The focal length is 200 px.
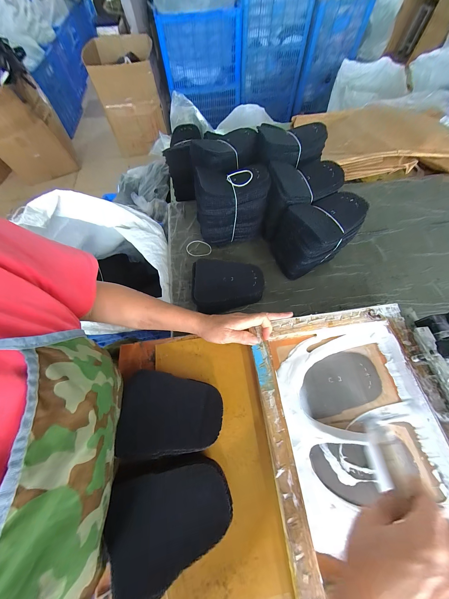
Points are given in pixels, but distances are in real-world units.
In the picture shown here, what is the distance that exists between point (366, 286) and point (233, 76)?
7.835ft

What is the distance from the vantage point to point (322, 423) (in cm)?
30.9

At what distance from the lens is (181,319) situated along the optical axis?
0.348 metres

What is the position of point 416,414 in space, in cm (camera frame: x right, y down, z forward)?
(29.5, 17.7, 30.6)

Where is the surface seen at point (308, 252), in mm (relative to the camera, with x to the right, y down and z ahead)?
(157, -88, 373)

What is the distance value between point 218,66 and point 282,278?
228.0 centimetres

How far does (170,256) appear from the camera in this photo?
0.502 meters

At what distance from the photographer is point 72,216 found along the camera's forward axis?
53.0 centimetres

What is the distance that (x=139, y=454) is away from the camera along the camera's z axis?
0.263 m

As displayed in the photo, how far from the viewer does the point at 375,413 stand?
31.2 centimetres

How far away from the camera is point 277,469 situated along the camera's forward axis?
0.872 ft

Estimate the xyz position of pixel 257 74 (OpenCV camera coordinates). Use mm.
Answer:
(298, -2031, 1805)

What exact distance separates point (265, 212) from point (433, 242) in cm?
46.2

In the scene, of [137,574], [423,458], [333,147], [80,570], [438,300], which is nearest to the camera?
[80,570]

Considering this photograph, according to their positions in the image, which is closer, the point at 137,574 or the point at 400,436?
the point at 137,574

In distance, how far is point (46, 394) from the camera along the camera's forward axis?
0.160 metres

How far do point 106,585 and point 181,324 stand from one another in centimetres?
33.5

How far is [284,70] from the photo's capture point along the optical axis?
1779 millimetres

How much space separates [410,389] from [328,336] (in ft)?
0.461

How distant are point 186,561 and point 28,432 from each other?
0.239 metres

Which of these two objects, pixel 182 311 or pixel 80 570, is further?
pixel 182 311

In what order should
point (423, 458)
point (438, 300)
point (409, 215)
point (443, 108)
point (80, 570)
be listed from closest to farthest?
point (80, 570) → point (423, 458) → point (438, 300) → point (409, 215) → point (443, 108)

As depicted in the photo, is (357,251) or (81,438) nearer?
(81,438)
